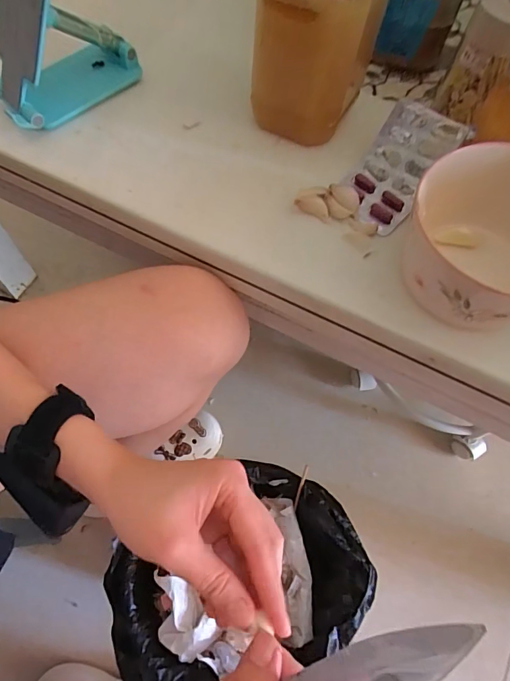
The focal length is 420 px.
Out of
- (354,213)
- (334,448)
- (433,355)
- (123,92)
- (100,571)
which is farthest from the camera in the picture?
(334,448)

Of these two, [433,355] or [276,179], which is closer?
[433,355]

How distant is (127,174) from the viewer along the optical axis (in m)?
0.338

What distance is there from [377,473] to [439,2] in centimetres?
60.1

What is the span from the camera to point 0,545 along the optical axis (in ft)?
1.102

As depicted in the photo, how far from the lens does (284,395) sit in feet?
2.513

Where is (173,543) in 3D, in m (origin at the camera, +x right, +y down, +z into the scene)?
(-0.042, 0.103, 0.198)

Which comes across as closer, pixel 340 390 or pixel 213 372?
pixel 213 372

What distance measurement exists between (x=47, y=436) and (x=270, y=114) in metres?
0.299

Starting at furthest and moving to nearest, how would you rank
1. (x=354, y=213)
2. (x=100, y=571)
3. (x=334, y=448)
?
(x=334, y=448) > (x=100, y=571) > (x=354, y=213)

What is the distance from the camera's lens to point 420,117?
1.095 ft

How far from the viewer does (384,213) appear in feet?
1.073

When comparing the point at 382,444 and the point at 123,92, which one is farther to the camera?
the point at 382,444

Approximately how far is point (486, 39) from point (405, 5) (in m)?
0.090

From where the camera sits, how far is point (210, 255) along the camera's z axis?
1.045 ft

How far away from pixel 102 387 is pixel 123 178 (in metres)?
0.169

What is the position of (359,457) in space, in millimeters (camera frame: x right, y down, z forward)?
(174, 203, 714)

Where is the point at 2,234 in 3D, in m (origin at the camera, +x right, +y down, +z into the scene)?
(-0.451, -0.186, 0.713)

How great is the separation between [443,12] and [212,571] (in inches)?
17.99

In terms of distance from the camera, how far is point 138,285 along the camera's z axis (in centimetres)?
30.2

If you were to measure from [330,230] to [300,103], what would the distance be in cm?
10.4

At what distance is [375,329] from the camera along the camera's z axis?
295 mm

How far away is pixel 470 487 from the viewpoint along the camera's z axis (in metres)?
0.715
